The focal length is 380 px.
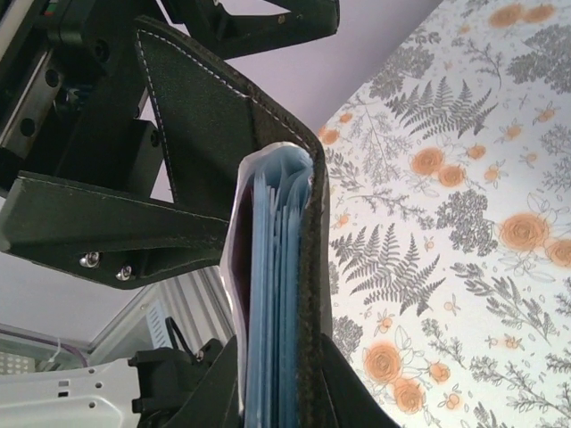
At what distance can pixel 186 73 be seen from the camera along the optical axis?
0.366 ft

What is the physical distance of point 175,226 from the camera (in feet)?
0.353

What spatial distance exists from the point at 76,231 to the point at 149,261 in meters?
0.042

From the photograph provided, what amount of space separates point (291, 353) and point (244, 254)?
0.072 ft

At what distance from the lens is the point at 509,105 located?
1.509 feet

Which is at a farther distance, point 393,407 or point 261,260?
point 393,407

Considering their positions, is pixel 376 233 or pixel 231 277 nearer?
pixel 231 277

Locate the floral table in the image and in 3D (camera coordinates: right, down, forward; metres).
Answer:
(522, 224), at (0.239, 0.010, 0.390)

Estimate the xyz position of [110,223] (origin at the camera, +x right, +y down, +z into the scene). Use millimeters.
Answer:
(-48, 3, 104)

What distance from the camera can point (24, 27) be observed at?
12.1cm

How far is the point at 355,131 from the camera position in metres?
0.589

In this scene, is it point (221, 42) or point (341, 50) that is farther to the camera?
point (341, 50)

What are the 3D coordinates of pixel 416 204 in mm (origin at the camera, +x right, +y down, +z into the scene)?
(159, -11, 471)

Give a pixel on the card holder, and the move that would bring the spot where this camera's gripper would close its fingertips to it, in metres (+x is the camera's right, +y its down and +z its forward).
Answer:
(313, 294), offset (0.006, -0.019, -0.020)

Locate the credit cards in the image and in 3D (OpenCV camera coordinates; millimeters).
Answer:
[267,294], at (-4, 16, 74)

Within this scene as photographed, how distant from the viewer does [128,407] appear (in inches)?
13.46

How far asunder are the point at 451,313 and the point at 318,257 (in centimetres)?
36.2

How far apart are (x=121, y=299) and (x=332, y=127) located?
0.487 metres

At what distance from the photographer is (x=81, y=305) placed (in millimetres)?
668

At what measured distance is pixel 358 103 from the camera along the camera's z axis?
616mm
